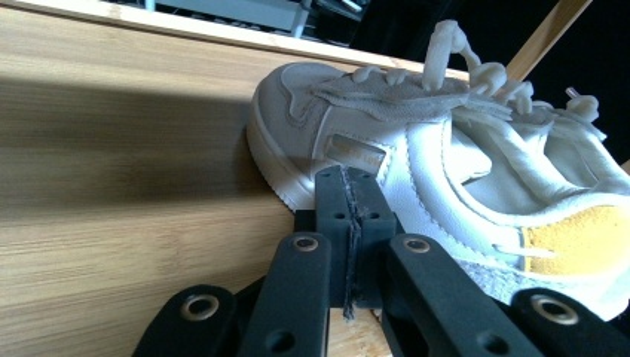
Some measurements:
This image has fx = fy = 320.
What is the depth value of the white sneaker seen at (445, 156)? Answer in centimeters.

12.1

